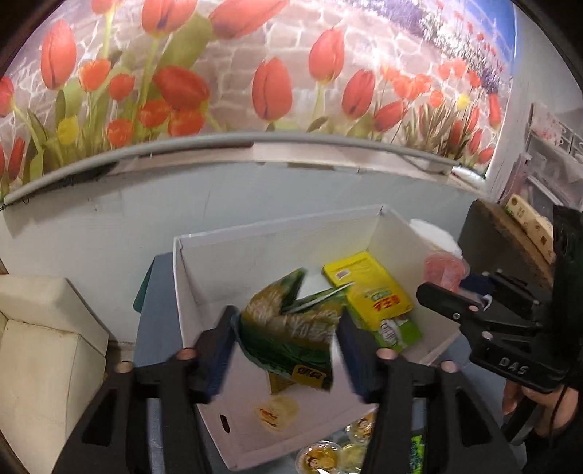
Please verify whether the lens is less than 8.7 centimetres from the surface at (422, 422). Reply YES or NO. NO.
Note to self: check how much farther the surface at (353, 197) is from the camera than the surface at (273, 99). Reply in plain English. by 16.1 centimetres
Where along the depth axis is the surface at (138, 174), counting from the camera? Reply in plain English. About 30.8 centimetres.
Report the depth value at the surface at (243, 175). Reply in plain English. I'd estimate 36.1 centimetres.
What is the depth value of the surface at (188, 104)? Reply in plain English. It's roughly 23.9 centimetres from the lens.
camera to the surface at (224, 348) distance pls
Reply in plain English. Its depth is about 8.4 centimetres.
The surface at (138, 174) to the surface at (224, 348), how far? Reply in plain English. It's about 36.7 centimetres.
